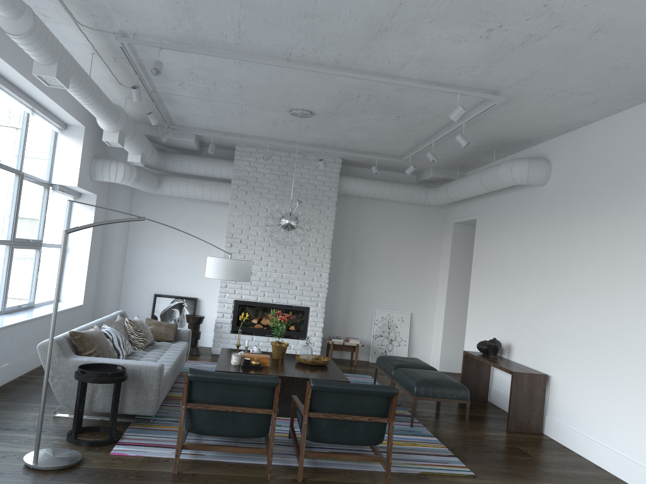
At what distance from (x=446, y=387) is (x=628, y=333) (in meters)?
1.73

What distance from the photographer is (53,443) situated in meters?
4.06

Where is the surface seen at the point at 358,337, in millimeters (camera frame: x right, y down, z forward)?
(586, 1599, 9362)

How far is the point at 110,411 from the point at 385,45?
3456 millimetres

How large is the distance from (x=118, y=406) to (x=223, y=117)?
3924 millimetres

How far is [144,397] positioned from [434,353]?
591 cm

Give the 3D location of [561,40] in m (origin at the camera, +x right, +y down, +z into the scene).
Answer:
(1.65, -1.40, 3.88)

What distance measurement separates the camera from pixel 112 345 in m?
5.29

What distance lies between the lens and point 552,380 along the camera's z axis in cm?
583

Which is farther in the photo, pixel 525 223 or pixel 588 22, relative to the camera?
pixel 525 223

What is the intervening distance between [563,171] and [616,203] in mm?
1047

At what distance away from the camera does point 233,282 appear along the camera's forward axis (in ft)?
28.0

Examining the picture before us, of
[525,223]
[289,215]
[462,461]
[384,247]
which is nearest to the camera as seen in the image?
[462,461]

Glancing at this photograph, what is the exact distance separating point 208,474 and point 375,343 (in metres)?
5.77

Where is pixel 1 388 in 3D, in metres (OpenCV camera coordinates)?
(-3.06, 1.40, 5.33)

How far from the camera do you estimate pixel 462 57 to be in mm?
4348

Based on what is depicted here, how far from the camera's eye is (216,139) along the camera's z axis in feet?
27.7

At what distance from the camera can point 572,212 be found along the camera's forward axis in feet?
19.1

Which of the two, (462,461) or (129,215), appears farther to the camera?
(129,215)

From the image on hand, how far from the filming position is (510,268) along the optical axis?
7.05 m

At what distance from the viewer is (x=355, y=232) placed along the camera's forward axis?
30.9ft

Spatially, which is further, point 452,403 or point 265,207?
point 265,207

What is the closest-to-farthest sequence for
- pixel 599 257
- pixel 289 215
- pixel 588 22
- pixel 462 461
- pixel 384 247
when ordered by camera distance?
pixel 588 22
pixel 462 461
pixel 599 257
pixel 289 215
pixel 384 247
